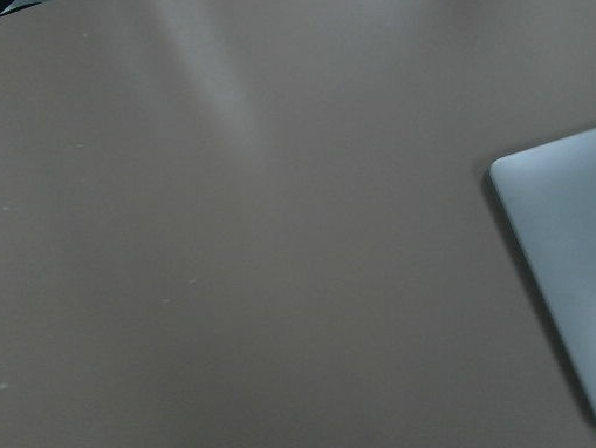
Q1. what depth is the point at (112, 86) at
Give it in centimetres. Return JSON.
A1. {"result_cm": 43.9}

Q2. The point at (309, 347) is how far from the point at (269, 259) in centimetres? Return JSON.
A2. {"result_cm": 7.1}

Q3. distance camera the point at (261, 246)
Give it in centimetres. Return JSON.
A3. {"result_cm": 41.3}

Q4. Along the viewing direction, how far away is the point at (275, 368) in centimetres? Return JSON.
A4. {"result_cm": 39.5}

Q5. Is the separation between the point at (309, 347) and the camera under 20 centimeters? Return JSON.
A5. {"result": false}

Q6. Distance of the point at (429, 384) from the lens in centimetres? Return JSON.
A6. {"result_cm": 39.2}

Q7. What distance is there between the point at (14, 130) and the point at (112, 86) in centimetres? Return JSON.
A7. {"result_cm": 8.3}

